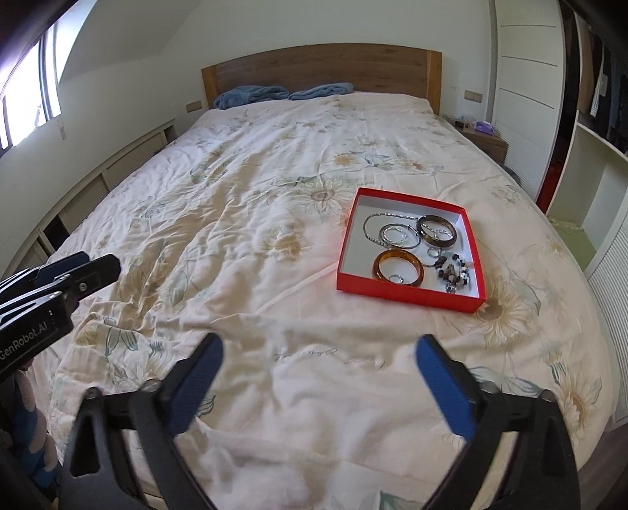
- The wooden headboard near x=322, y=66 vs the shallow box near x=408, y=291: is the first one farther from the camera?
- yes
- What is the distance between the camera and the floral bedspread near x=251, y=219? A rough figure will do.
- roughly 46 centimetres
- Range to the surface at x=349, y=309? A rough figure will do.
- roughly 30 centimetres
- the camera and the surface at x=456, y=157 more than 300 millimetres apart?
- yes
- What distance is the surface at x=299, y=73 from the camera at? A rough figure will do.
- roughly 136 centimetres
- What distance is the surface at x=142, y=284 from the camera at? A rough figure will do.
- roughly 36 centimetres
